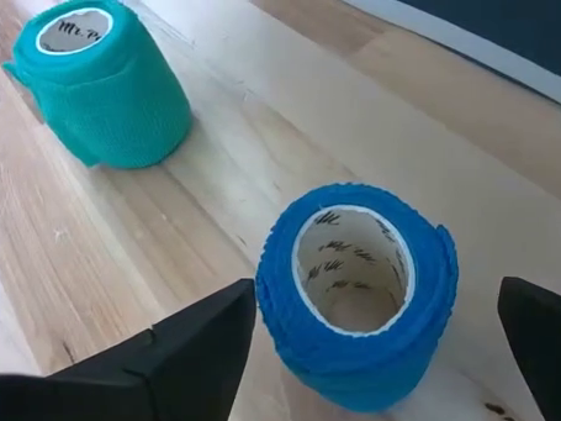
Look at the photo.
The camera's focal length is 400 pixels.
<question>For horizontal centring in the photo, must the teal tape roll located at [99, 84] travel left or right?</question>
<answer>right</answer>
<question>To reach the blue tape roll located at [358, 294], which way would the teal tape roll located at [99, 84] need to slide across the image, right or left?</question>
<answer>right</answer>
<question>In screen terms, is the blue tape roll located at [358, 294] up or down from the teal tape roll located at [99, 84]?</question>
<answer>down</answer>
